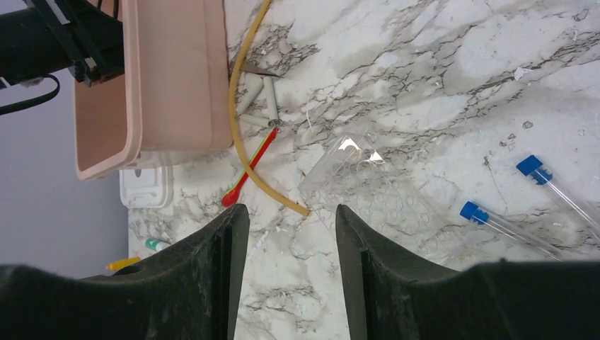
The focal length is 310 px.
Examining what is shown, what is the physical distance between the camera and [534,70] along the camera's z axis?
209 millimetres

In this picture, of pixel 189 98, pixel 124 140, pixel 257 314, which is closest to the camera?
pixel 189 98

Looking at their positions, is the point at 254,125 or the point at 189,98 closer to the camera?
the point at 189,98

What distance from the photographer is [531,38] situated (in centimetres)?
21.0

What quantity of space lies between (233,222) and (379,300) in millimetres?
68

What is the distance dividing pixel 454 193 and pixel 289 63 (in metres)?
0.231

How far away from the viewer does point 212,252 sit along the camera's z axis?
92mm

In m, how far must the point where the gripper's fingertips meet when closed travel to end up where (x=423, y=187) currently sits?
0.154

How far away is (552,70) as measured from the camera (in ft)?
0.663

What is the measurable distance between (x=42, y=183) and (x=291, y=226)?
573 millimetres

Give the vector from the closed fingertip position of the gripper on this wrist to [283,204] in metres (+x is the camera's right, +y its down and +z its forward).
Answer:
(-0.016, 0.019, 0.215)

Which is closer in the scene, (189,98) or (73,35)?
(73,35)

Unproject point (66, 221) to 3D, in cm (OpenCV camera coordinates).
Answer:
(-49.7, 10.4, 64.1)

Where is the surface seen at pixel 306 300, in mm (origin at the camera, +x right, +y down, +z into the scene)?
(5, 144, 343)

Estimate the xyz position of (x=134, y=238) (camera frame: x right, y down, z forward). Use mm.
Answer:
(-363, 144, 663)

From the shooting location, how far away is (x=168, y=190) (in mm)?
545

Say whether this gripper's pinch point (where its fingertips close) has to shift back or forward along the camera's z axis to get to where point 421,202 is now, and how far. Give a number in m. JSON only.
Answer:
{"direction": "forward", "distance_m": 0.110}

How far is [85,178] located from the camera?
40.4cm

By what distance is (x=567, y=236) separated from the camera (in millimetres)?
197

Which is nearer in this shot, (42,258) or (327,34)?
(327,34)

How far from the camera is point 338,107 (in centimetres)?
31.5

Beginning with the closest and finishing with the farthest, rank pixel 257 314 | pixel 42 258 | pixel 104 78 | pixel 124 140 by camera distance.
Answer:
pixel 104 78
pixel 257 314
pixel 124 140
pixel 42 258

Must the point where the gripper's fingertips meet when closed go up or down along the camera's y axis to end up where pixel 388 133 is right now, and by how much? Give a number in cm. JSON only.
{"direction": "up", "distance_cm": 5.4}

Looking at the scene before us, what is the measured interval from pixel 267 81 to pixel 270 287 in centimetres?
25.6

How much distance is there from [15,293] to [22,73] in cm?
35.5

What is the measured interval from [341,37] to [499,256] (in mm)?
242

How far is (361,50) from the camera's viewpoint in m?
0.297
